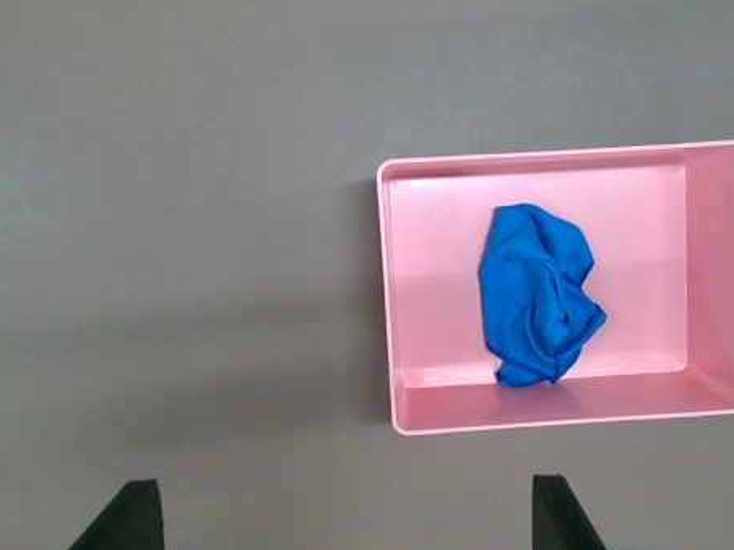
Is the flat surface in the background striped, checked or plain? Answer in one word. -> Plain
Depth reading at the surface at (x=358, y=359)? A rough figure will do. -> ~64 cm
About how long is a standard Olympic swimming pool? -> 50 metres
The surface at (x=697, y=300) — depth? A rough figure will do. -> ~60 cm
What's the z-distance of the blue cloth at (x=539, y=294) from the camera? A rough figure will do. -> ~59 cm
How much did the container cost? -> I can't tell its price from the photo.
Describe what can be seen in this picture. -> A crumpled blue cloth lies in a pink bin on a plain grey surface, with two dark gripper tips at the bottom edge.
quick q: the pink bin at (x=562, y=419) farther from cam than the surface at (x=632, y=451)? (yes/no) -> no
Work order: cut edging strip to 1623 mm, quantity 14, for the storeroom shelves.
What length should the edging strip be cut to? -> The edging strip should be cut to 1623 mm.
